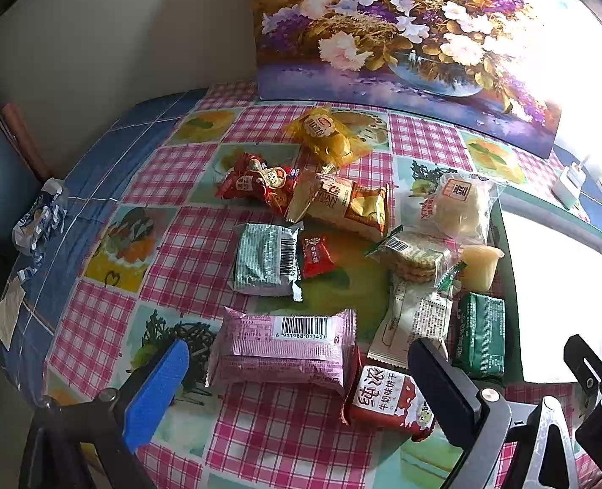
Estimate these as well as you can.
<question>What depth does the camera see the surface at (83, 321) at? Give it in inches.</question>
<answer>8.5 inches.</answer>
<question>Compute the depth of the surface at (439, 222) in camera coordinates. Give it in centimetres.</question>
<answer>21.8 centimetres.</answer>
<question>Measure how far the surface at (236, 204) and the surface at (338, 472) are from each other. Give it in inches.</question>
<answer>11.0 inches.</answer>
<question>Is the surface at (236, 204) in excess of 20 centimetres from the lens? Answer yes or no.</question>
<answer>Yes.</answer>
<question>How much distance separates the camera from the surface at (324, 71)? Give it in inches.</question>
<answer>14.7 inches.</answer>
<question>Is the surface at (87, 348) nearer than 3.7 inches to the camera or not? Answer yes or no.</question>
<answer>No.</answer>
